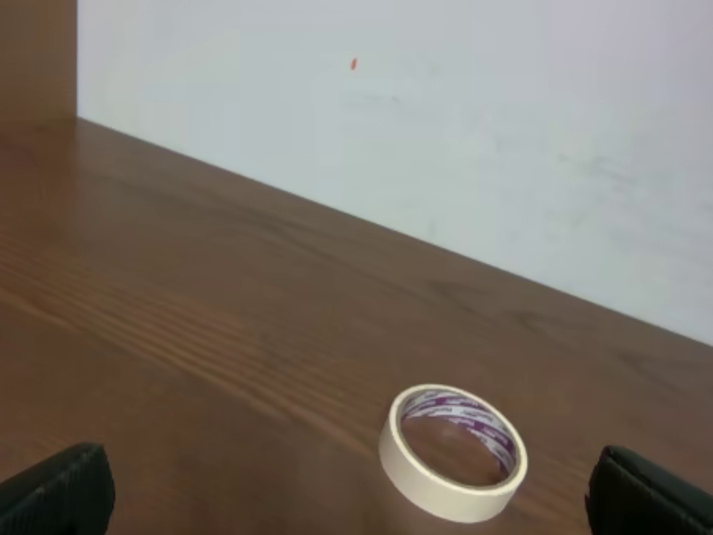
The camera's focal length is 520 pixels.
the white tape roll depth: 29.4 centimeters
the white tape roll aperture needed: 8.4 centimeters
